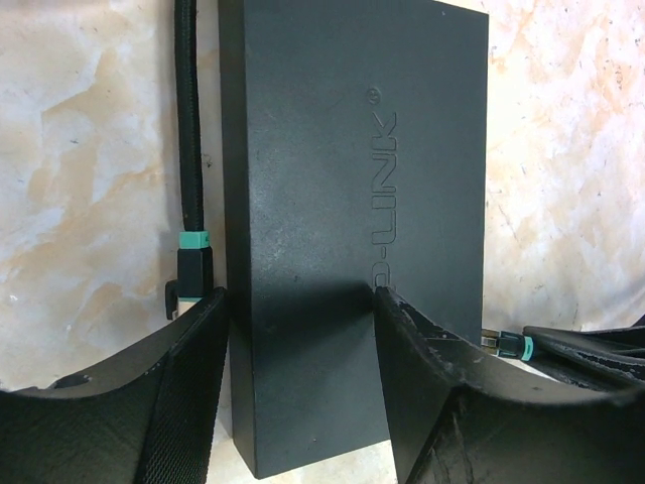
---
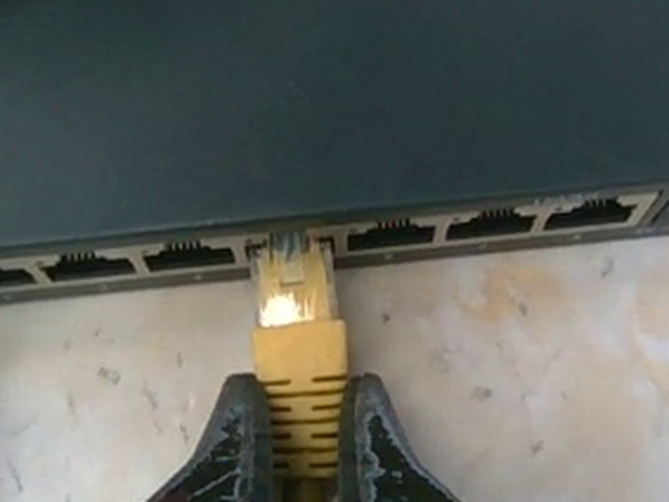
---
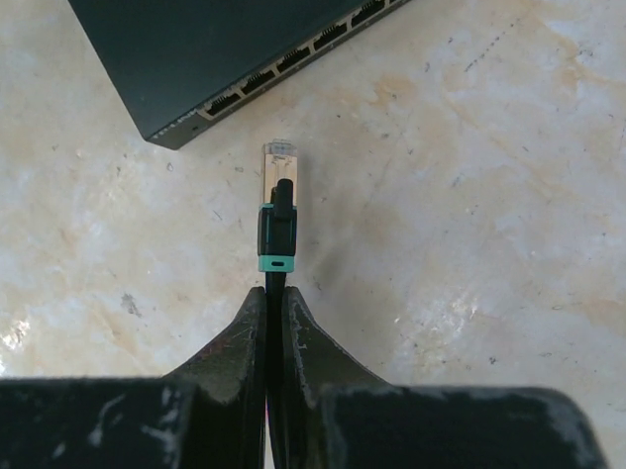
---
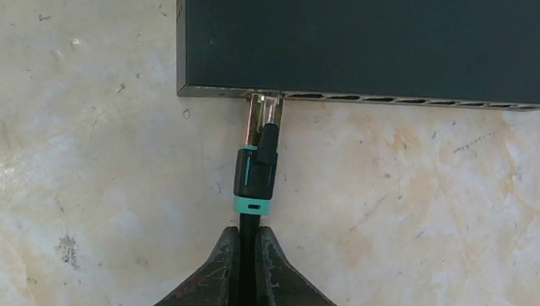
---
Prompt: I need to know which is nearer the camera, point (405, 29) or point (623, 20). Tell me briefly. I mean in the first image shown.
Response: point (405, 29)

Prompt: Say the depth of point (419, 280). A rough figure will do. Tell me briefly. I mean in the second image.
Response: Close to 159 mm.

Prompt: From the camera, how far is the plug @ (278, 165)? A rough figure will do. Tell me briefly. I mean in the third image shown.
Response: I'd estimate 143 mm.

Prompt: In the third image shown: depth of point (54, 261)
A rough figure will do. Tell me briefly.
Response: Around 177 mm.

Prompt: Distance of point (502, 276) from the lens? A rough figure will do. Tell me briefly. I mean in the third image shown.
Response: The depth is 157 mm.

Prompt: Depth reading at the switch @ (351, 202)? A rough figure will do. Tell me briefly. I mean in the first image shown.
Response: 145 mm, roughly.

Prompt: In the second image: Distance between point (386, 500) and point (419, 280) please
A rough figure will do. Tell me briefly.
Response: About 65 mm.

